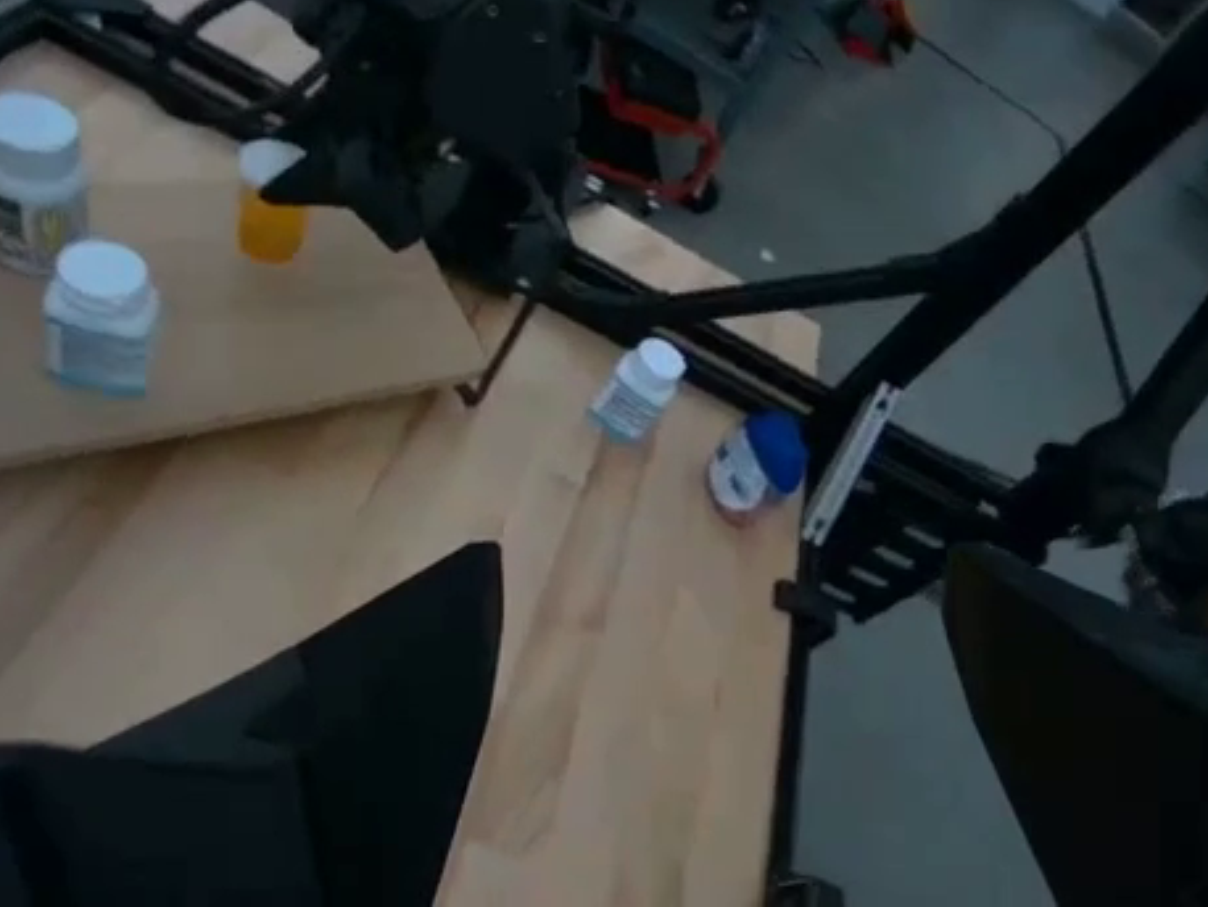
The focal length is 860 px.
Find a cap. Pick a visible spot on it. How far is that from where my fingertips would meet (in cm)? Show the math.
Where the fingertips would meet: at (736, 590), depth ≈ 11.0 cm
Cap: at (27, 127), depth ≈ 44.6 cm
Ahead = object depth − fingertip depth = 44.6 − 11.0 = 33.6 cm
Right of the fingertips ≈ -34.3 cm
Down from the fingertips ≈ -18.5 cm
Distance = √(ahead² + right² + down²) = √(33.6² + (-34.3)² + (-18.5)²) = 51.5 cm
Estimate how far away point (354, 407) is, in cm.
61.1
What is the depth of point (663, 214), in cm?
247.1
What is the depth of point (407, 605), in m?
0.084
